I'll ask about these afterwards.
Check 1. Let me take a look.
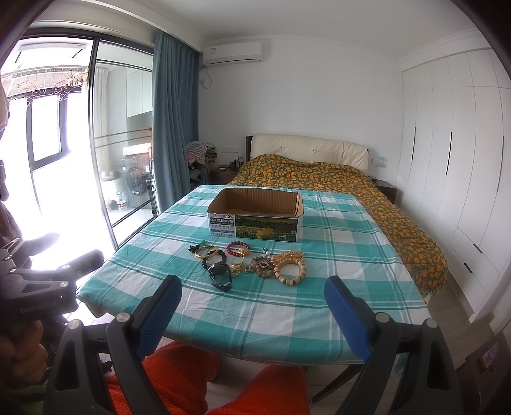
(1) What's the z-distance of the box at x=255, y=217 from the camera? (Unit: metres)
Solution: 0.6
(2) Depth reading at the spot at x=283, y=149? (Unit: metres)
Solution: 2.5
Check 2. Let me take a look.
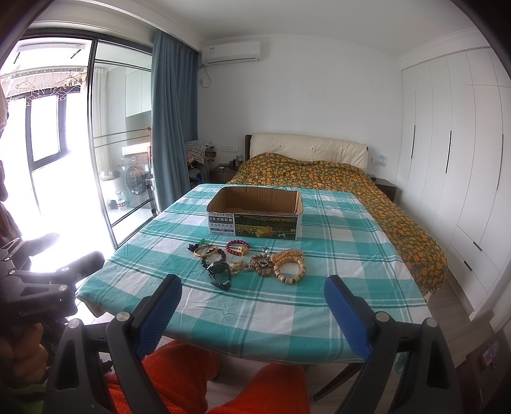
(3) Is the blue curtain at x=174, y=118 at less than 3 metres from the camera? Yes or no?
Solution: yes
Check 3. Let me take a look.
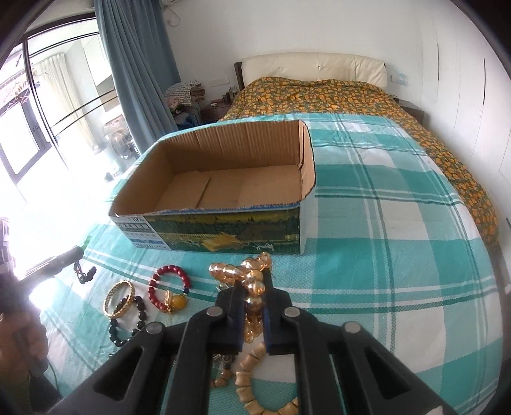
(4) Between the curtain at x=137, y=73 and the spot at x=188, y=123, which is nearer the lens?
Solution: curtain at x=137, y=73
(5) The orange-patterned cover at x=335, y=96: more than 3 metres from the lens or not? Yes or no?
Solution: no
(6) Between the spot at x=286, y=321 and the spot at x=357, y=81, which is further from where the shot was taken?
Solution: spot at x=357, y=81
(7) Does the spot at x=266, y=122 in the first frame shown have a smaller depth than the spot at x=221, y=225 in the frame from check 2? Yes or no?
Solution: no
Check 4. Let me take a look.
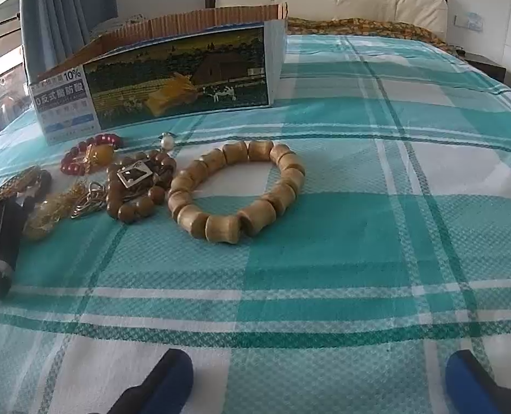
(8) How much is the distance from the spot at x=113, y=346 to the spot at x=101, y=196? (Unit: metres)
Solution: 0.1
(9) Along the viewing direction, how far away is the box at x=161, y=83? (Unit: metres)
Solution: 0.3
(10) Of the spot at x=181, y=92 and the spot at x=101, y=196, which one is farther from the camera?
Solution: spot at x=181, y=92
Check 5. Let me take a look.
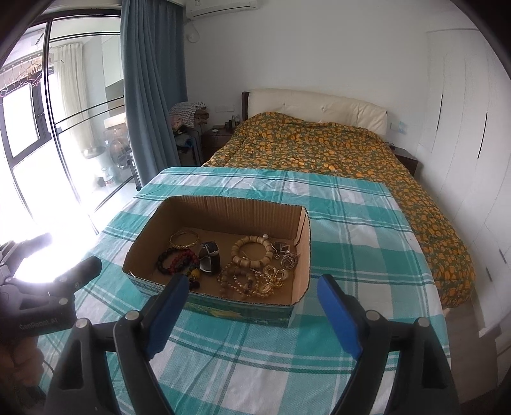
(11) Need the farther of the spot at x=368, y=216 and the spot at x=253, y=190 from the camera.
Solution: spot at x=253, y=190
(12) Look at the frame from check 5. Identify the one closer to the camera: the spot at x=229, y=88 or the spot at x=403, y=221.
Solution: spot at x=403, y=221
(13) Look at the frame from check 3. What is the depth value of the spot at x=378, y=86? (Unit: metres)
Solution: 1.4
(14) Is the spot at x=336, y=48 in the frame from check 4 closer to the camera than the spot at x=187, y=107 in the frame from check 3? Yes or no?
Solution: yes
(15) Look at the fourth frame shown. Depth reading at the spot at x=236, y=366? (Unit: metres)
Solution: 0.1
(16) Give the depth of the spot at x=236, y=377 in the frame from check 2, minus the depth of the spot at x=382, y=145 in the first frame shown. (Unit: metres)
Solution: -1.6
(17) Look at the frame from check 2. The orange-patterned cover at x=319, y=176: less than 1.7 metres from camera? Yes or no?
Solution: no
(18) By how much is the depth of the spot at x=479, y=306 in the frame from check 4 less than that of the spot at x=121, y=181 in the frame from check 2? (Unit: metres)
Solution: 2.4
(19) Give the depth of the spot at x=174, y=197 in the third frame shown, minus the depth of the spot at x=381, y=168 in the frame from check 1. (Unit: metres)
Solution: -2.1
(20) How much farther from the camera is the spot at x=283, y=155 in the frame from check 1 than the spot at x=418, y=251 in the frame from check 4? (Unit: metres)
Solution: 2.3
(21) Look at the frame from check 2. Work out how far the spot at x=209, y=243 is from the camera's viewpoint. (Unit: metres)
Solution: 0.6
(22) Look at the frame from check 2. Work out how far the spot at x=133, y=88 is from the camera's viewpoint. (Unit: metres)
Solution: 2.0
